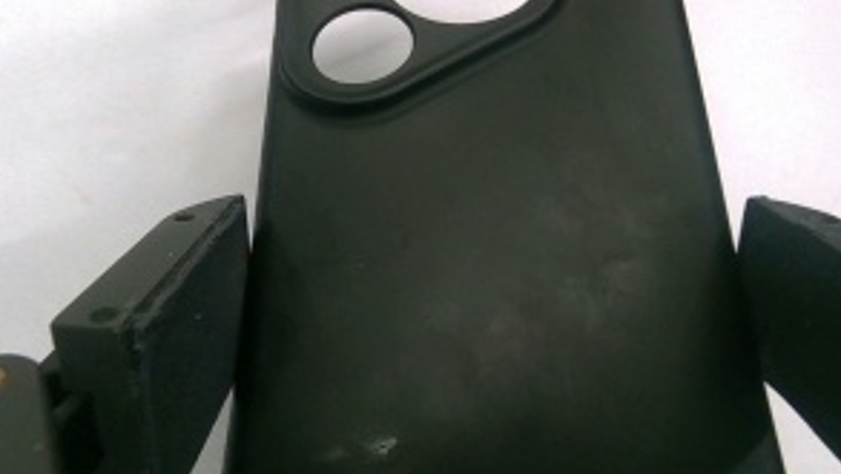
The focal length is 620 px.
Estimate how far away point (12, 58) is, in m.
0.146
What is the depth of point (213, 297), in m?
0.083
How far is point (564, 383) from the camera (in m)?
0.086
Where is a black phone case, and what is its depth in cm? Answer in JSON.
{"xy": [500, 415], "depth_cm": 8.5}
